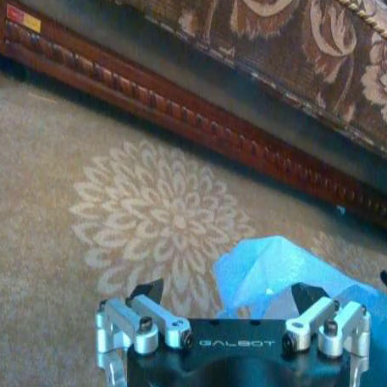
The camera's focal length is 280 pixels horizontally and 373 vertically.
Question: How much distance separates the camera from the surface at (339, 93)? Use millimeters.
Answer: 586 mm

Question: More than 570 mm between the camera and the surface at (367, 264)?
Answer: Yep

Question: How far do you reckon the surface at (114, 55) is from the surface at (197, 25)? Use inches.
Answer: 8.0 in

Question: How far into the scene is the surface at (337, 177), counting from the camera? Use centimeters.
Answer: 82.5 cm

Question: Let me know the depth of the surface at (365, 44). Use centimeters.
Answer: 55.5 cm

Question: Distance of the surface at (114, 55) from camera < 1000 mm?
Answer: Yep

